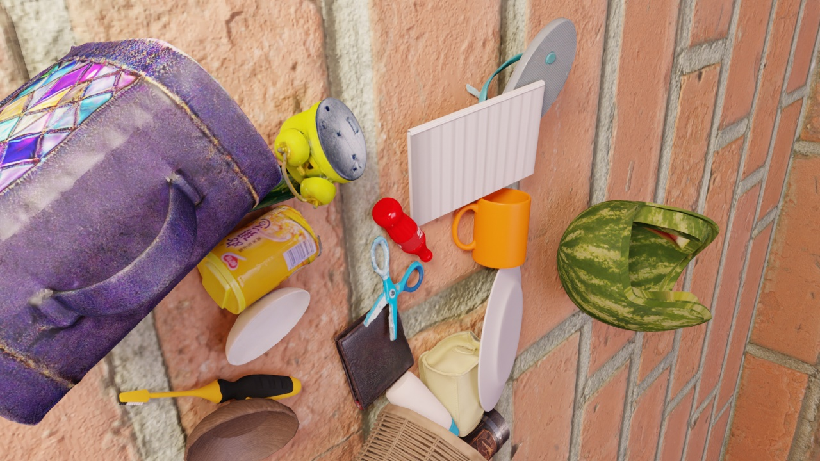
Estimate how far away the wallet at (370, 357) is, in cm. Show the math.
Edges: (360, 316), (386, 391)
Physical size ≈ 10.2 cm
Apparent size = √((386 − 360)² + (391 − 316)²) = 79 px
Focal length ≈ 590 px
Depth = focal length × physical size ÷ apparent size = 590 × 10.2 ÷ 79 = 76.2 cm
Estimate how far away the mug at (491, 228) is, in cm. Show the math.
Edges: (498, 190), (498, 269)
Physical size ≈ 11.3 cm
Apparent size = 269 − 190 = 79 px
Depth = focal length × physical size ÷ apparent size = 590 × 11.3 ÷ 79 = 84.4 cm
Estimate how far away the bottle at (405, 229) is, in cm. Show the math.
Edges: (376, 202), (431, 259)
Physical size ≈ 9.9 cm
Apparent size = √((431 − 376)² + (259 − 202)²) = 79 px
Depth = focal length × physical size ÷ apparent size = 590 × 9.9 ÷ 79 = 73.9 cm
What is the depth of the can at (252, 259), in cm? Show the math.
Edges: (207, 292), (306, 222)
Physical size ≈ 11.8 cm
Apparent size = √((306 − 207)² + (292 − 222)²) = 121 px
Depth = focal length × physical size ÷ apparent size = 590 × 11.8 ÷ 121 = 57.5 cm
